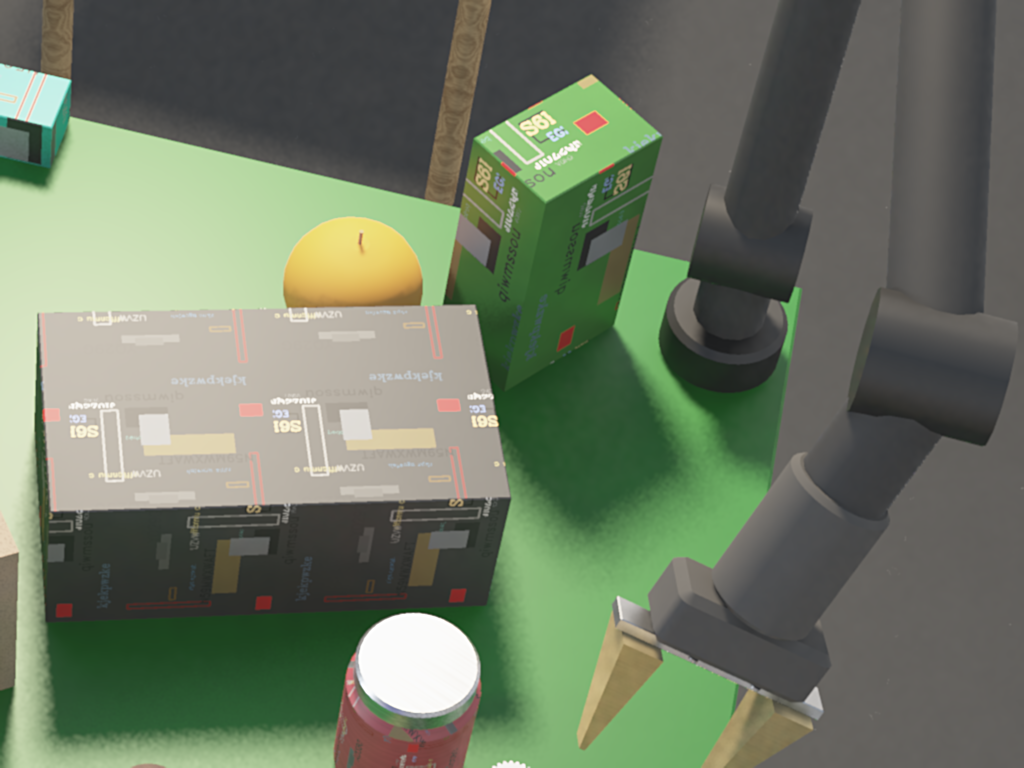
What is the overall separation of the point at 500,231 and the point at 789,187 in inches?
6.55

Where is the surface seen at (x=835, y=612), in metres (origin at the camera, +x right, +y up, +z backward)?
(0.280, -0.197, -2.526)

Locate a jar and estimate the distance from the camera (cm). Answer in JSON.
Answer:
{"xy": [409, 696], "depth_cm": 147.6}

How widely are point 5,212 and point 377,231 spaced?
0.784 ft

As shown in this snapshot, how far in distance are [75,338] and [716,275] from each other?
374 mm

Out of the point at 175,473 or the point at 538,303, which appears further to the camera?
the point at 538,303

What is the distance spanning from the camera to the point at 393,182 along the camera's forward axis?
9.120ft

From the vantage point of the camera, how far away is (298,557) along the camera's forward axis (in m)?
1.573

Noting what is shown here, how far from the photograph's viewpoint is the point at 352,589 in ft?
5.262

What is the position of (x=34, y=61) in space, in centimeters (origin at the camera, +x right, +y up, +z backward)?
(-46.0, 31.1, -281.4)

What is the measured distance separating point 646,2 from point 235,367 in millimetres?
1484

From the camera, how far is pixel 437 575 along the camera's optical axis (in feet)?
5.268

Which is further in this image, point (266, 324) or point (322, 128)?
point (322, 128)

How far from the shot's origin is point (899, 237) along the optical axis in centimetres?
129.2

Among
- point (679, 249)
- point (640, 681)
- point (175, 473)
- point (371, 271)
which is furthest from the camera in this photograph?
point (679, 249)

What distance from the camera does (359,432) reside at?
5.164ft

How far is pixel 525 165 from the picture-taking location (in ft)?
5.345

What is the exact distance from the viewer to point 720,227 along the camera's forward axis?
1.684 metres
